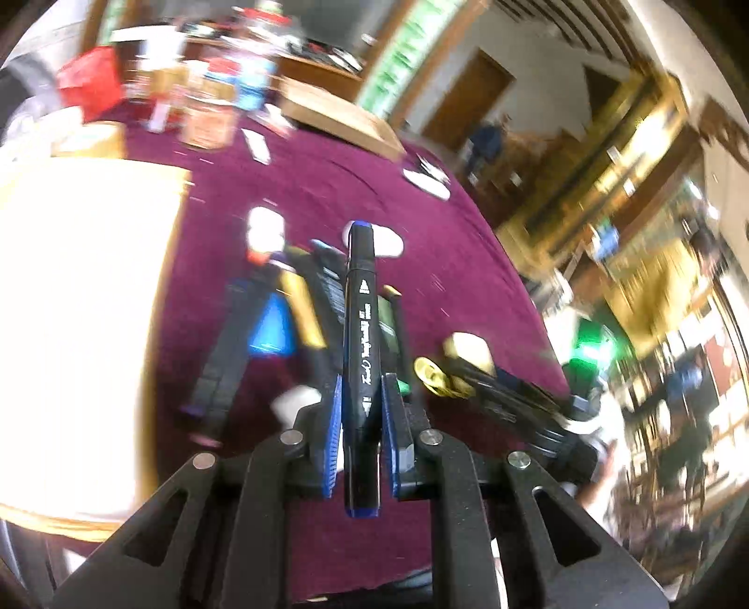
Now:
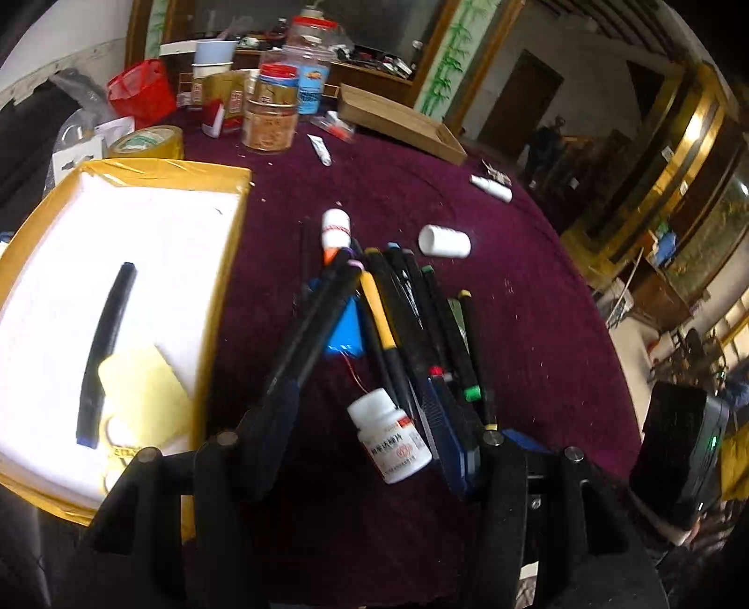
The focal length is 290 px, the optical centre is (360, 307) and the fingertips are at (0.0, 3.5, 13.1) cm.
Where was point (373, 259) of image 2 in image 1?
[301, 260]
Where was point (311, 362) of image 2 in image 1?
[240, 363]
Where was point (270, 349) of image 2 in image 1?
[201, 349]
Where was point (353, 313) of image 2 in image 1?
[281, 314]
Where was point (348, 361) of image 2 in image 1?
[275, 360]
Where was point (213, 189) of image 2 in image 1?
[150, 189]
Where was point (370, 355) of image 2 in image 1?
[298, 354]
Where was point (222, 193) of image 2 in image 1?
[159, 193]
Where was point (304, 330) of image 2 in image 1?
[232, 333]
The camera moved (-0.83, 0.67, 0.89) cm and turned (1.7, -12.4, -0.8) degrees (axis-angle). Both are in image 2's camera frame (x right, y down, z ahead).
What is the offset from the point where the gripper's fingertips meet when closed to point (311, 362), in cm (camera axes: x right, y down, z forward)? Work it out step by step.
In image 1: (240, 363)
Lens distortion: small
Corrected for the turn = (240, 363) rotated by (-1.7, 12.4, 0.8) degrees = (307, 367)
Parallax in y = 367 - 362 = 5 px, too small to triangulate
Estimated depth ≈ 17.8 cm
Right of the camera = (x - centre x) · depth / focal length = (311 - 360) · 17.8 / 290 = -3.0 cm
Down from the camera = (y - centre y) · depth / focal length = (362 - 307) · 17.8 / 290 = 3.4 cm
From the fingertips = (right, down, depth) - fingertips = (-3.0, 3.4, 17.8) - (0.0, 3.5, 13.1) = (-3.0, -0.1, 4.7) cm
Would the fingertips close on that exact spot? no
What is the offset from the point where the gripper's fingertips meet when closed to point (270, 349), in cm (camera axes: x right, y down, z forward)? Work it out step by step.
In image 1: (201, 349)
Lens distortion: too large to triangulate
Estimated depth ≈ 19.9 cm
Right of the camera ≈ -6.5 cm
Down from the camera ≈ 3.0 cm
From the fingertips = (right, down, depth) - fingertips = (-6.5, 3.0, 19.9) - (0.0, 3.5, 13.1) = (-6.5, -0.5, 6.8) cm
Would the fingertips close on that exact spot? no
